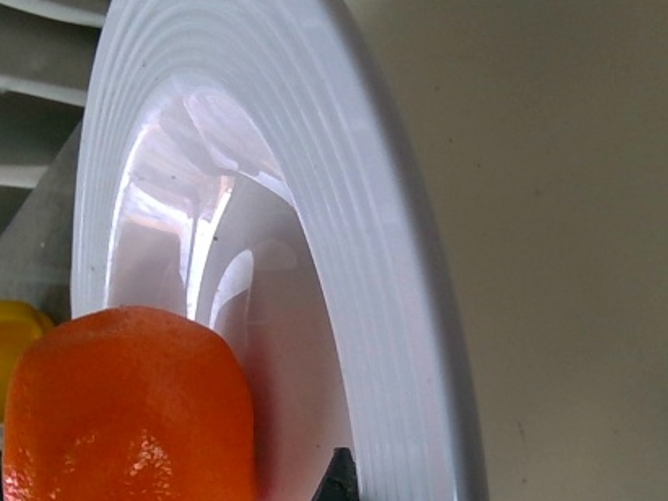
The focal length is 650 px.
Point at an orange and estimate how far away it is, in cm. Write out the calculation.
Pixel: (129, 461)
Endpoints: (2, 460), (252, 454)
Size in the image = sqrt((252 - 2)^2 + (460 - 454)^2) = 250 px
Physical size: about 5.4 cm
Distance from the camera = focal length * physical size / size in the image = 650 * 5.4 / 250 = 14.0 cm
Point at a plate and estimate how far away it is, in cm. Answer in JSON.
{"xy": [251, 199], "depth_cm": 15.8}
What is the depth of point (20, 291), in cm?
41.9
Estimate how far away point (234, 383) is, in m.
0.154
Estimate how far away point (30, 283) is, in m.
0.409
